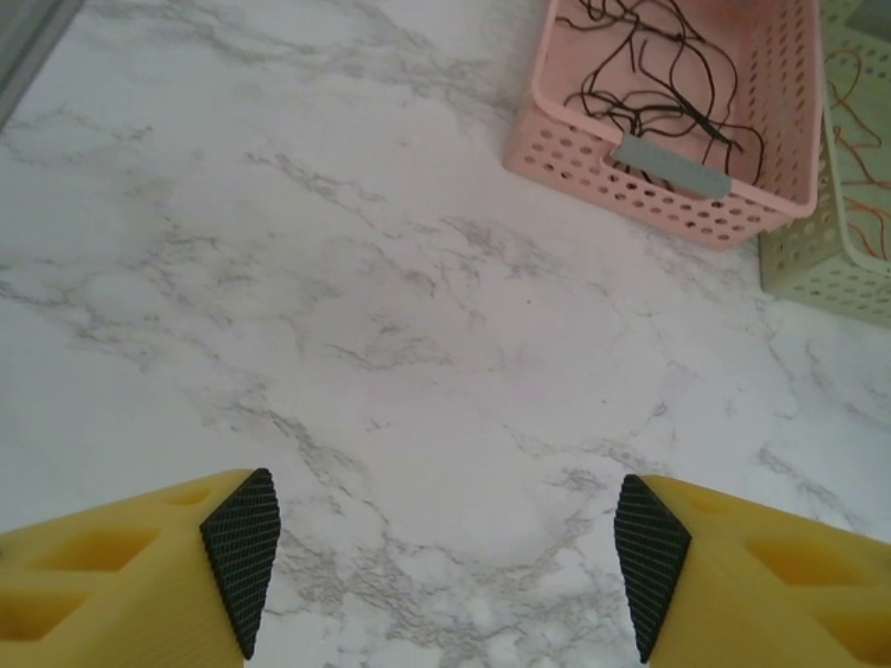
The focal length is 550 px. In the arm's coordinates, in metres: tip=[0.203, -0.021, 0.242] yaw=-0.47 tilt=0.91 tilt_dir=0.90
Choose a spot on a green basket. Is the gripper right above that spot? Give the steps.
Green basket: at (824, 260)
Where the gripper would land: (347, 531)
Offset right in the picture ≈ 0.307 m
Offset up in the picture ≈ 0.181 m
Picture right, in the arm's axes = (cos(yaw), sin(yaw)) = (cos(-0.47), sin(-0.47)) = (0.892, -0.453)
Picture up, in the arm's axes = (-sin(yaw), cos(yaw)) = (0.453, 0.892)
Move = offset right · picture right + offset up · picture up = 0.307 · (0.892, -0.453) + 0.181 · (0.453, 0.892) = (0.356, 0.022) m
New position = tip + move = (0.203, -0.021) + (0.356, 0.022) = (0.559, 0.001) m
Length of the move = √(0.356² + 0.022²) = 0.357 m
Lined up (within 0.02 m)? 0.357 ≥ 0.02, so no
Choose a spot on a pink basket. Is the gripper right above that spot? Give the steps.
Pink basket: at (561, 149)
Where the gripper would land: (347, 531)
Offset right in the picture ≈ 0.119 m
Offset up in the picture ≈ 0.244 m
Picture right, in the arm's axes = (cos(yaw), sin(yaw)) = (cos(-0.47), sin(-0.47)) = (0.892, -0.453)
Picture up, in the arm's axes = (-sin(yaw), cos(yaw)) = (0.453, 0.892)
Move = offset right · picture right + offset up · picture up = 0.119 · (0.892, -0.453) + 0.244 · (0.453, 0.892) = (0.217, 0.164) m
New position = tip + move = (0.203, -0.021) + (0.217, 0.164) = (0.420, 0.143) m
Length of the move = √(0.217² + 0.164²) = 0.272 m
Lined up (within 0.02 m)? 0.272 ≥ 0.02, so no
